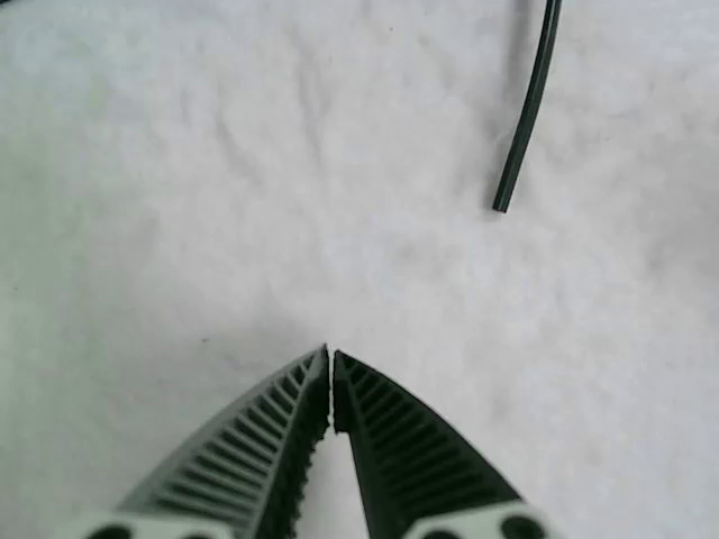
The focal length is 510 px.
### What distance is there between point (219,353) and point (595,422)? (Unit: millimetres) A rough figure will do.
114 mm.

### Please determine how far apart point (285,268) and point (61,403) are. (Unit: millimetres) A rough figure will do.
78 mm.

### Tell me the distance from the camera to point (595,422). (Unit: millimetres) A rough figure will do.
151 mm.

### Find the distance between point (26,120) and the camera. (Unit: millimetres) A rough figure will do.
159 mm.

### Point (219,353) closer than 200 mm to the lens? (Y/N)
Y.

### Measure the straight-line distance from point (665,293) to point (26,120). (Unit: millimetres) A rough figure will do.
203 mm.

